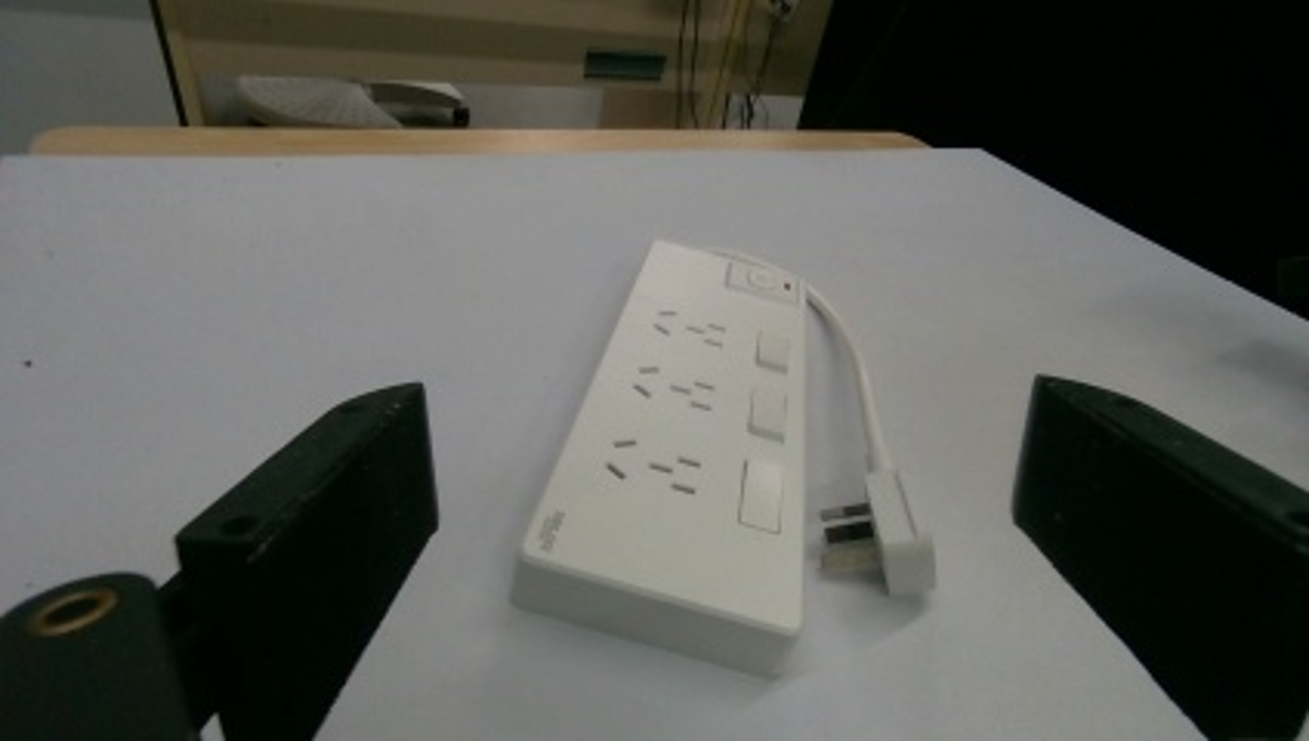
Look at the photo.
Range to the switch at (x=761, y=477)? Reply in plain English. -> The switch at (x=761, y=477) appears at a camera distance of 23.1 cm.
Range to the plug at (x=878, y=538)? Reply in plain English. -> The plug at (x=878, y=538) appears at a camera distance of 22.0 cm.
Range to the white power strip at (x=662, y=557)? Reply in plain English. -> The white power strip at (x=662, y=557) appears at a camera distance of 19.9 cm.
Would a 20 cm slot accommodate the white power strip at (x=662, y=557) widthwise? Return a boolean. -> true
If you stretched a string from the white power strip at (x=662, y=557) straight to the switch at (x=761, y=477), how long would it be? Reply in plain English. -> The straight-line distance between the white power strip at (x=662, y=557) and the switch at (x=761, y=477) is 5.1 cm.
